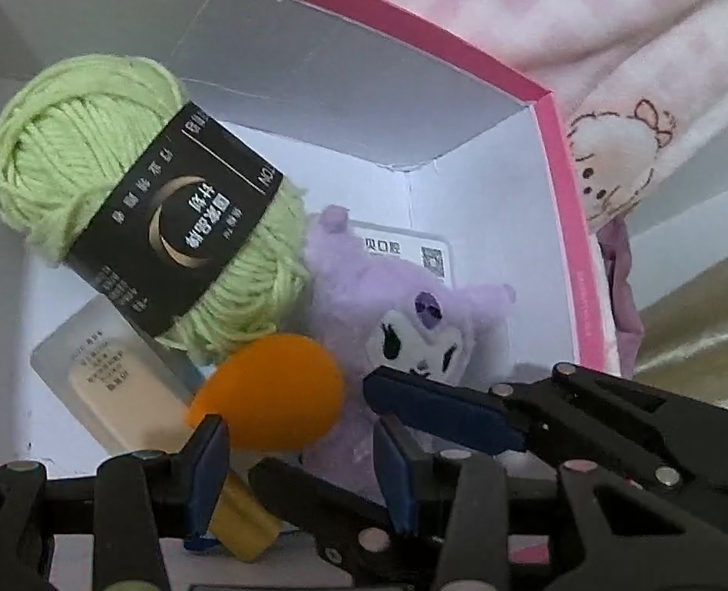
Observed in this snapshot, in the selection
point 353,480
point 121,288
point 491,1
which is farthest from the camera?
point 491,1

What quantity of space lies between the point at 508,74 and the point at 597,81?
0.260 feet

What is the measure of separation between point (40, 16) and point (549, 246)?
0.229 meters

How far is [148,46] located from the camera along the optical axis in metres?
0.197

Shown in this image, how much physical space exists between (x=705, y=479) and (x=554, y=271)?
12.7 cm

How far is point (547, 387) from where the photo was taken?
18.0cm

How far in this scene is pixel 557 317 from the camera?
0.243m

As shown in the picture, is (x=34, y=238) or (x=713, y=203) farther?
(x=713, y=203)

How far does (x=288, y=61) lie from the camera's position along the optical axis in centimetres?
22.0

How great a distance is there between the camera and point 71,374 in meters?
0.168

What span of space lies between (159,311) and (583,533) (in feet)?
0.466

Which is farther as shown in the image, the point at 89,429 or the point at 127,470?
the point at 89,429

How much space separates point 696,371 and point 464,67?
1.835 feet

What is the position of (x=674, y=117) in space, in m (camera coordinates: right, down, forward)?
(0.194, -0.108, 0.306)

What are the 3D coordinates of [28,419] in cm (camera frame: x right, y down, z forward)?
(-11.9, 4.5, 17.9)

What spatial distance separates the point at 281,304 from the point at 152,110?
0.077m

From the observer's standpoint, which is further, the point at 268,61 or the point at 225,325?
the point at 268,61

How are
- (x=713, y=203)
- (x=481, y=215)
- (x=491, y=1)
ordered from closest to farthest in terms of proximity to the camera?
(x=491, y=1) → (x=481, y=215) → (x=713, y=203)

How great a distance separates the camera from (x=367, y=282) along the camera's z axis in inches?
8.01

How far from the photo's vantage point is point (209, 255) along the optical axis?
0.169 metres

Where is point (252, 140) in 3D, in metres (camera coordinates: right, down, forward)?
(-0.053, -0.075, 0.267)

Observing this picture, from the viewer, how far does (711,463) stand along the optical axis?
140 millimetres

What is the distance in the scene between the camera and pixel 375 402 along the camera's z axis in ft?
0.649
